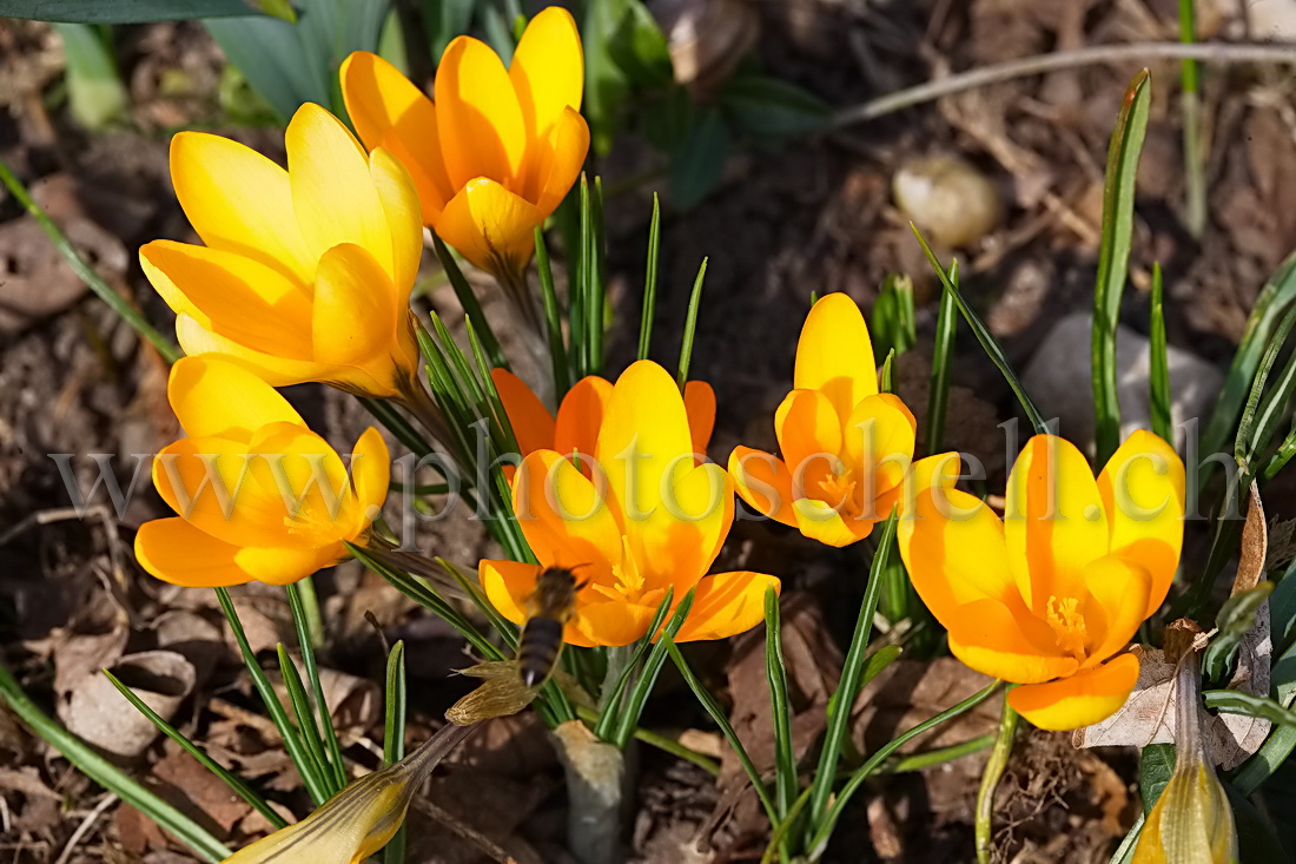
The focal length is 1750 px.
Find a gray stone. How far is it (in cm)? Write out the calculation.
Location: (1132, 381)
Edges: (1024, 373), (1218, 394)
Size in the image = √((1218 - 1024)² + (394 - 373)²) = 195 px
True size ≈ 4.0 cm
Depth = focal length · true size / size in the image = 1750 · 4.0 / 195 = 35.9 cm
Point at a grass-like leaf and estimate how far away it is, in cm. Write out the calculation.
Location: (1117, 259)
Edges: (1098, 462), (1144, 68)
Size in the image = √((1144 - 1098)² + (462 - 68)²) = 397 px
True size ≈ 6.8 cm
Depth = focal length · true size / size in the image = 1750 · 6.8 / 397 = 30.0 cm
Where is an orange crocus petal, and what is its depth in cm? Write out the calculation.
Location: (1145, 507)
Edges: (1137, 430), (1157, 607)
Size in the image = √((1157 - 1137)² + (607 - 430)²) = 178 px
True size ≈ 2.6 cm
Depth = focal length · true size / size in the image = 1750 · 2.6 / 178 = 25.6 cm
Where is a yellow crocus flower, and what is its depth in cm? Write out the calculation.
Location: (296, 257)
Edges: (177, 136), (420, 389)
Size in the image = √((420 - 177)² + (389 - 136)²) = 351 px
True size ≈ 5.3 cm
Depth = focal length · true size / size in the image = 1750 · 5.3 / 351 = 26.4 cm
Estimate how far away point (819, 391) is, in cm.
26.9
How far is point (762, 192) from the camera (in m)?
0.414
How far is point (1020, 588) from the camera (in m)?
0.264
